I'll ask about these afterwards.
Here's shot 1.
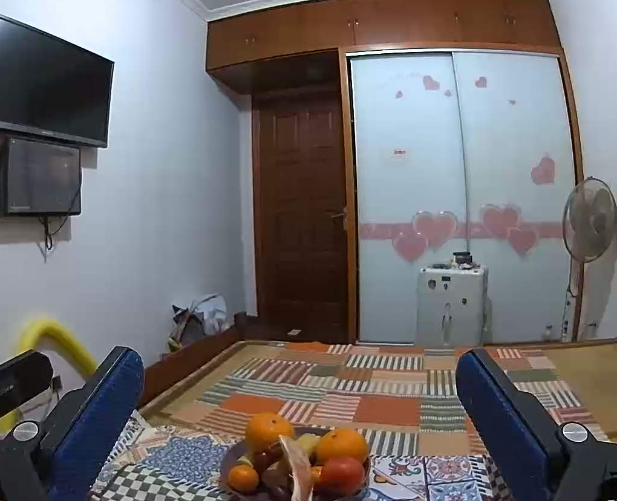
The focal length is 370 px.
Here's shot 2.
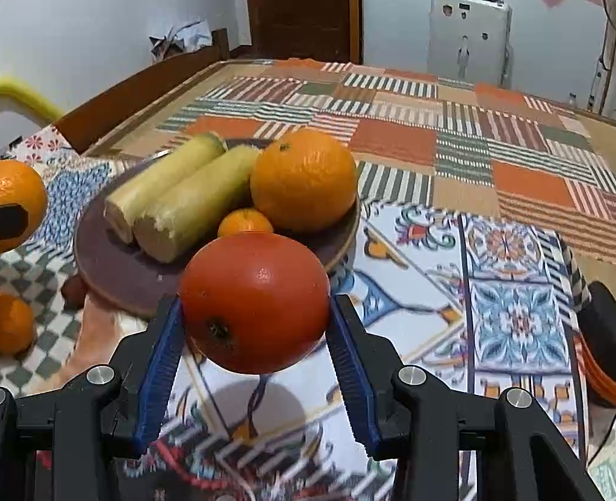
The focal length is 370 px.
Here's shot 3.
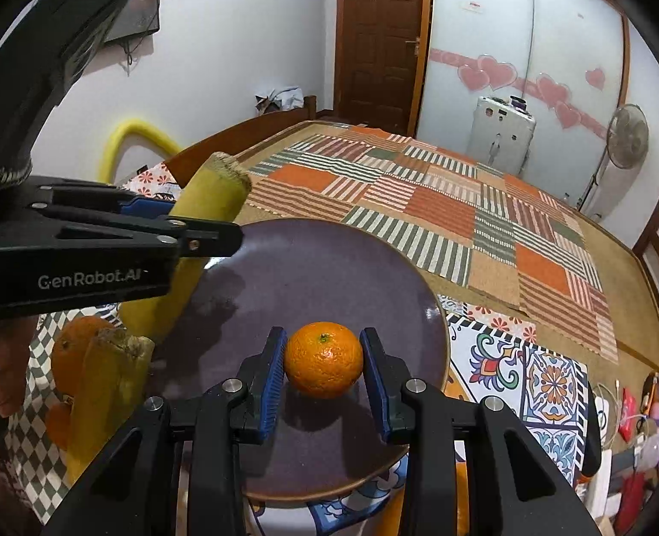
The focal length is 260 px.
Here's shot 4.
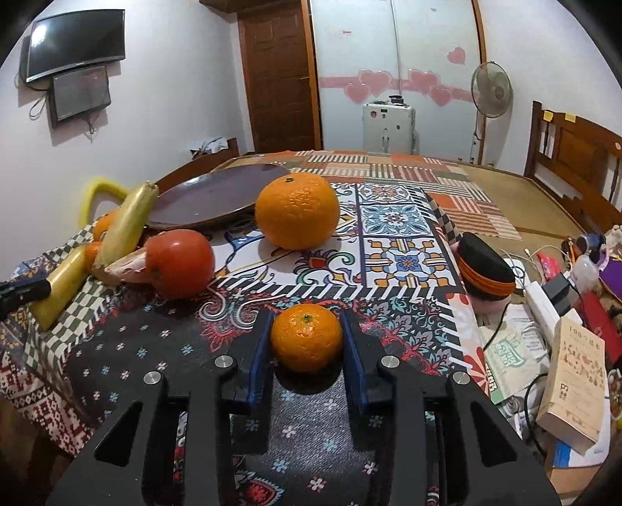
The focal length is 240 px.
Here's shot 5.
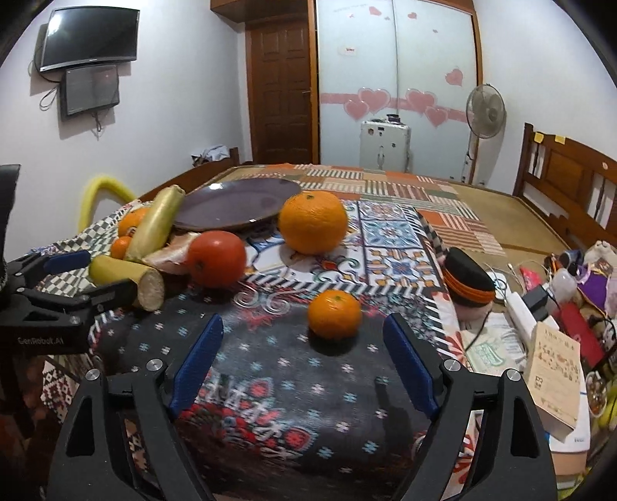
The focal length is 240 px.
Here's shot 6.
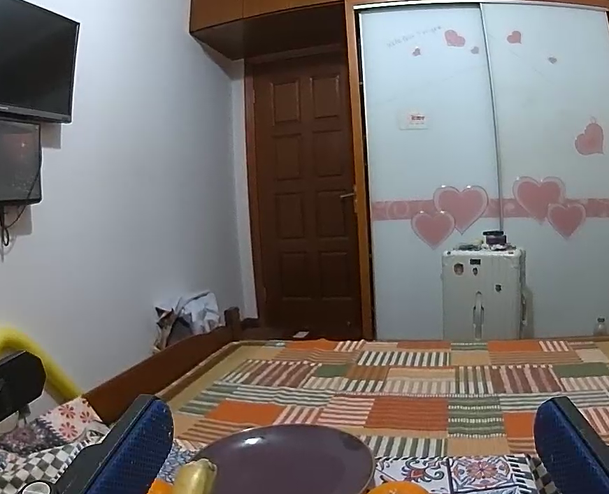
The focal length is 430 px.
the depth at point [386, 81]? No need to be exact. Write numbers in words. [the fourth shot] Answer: five feet
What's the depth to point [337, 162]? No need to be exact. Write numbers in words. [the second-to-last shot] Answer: seven feet
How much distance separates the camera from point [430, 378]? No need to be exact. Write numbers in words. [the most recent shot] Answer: four feet
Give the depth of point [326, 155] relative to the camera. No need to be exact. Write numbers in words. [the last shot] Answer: ten feet
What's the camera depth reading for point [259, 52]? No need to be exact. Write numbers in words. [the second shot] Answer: nine feet
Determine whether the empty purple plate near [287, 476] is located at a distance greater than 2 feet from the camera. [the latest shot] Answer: no
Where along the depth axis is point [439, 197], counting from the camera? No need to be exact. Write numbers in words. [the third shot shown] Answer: two feet
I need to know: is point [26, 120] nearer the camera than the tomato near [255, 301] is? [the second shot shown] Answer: no
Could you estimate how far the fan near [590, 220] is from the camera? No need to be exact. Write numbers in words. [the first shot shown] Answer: five feet
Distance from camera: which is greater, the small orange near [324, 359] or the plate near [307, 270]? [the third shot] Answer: the plate
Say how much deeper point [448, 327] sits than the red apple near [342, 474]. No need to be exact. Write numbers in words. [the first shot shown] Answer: five feet
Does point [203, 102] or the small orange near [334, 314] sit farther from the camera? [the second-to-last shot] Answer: point [203, 102]
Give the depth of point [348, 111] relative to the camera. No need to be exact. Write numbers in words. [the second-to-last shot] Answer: six feet
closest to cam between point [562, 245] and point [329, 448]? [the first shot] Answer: point [329, 448]
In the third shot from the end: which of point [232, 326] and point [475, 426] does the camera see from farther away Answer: point [232, 326]
